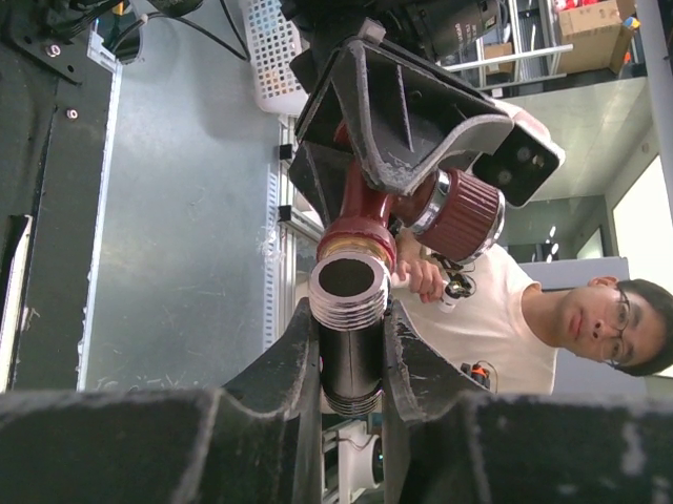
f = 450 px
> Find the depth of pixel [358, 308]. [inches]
About 4.5 in from the camera.
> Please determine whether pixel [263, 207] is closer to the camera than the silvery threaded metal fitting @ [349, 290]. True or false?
false
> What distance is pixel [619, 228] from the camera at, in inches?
Roughly 177.4 in from the viewpoint.
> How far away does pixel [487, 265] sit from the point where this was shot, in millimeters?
Roughly 1017 mm.
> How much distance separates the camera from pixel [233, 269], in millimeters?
About 674 mm.
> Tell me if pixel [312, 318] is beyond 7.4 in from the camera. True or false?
false
